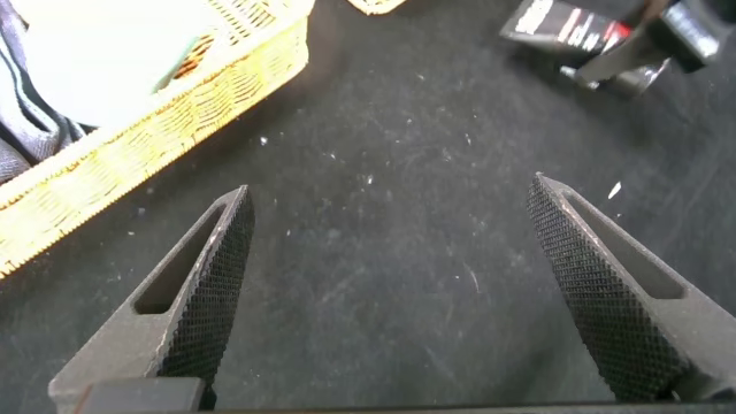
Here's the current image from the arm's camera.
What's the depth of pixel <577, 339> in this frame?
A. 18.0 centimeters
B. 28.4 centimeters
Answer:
B.
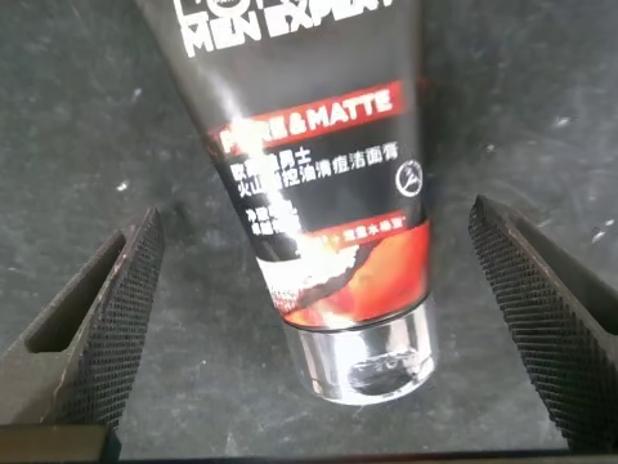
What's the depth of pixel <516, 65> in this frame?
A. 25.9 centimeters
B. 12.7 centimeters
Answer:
B.
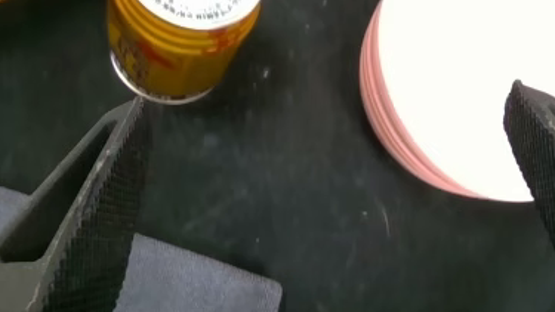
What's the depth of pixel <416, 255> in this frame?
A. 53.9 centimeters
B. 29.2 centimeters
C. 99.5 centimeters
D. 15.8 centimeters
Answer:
B.
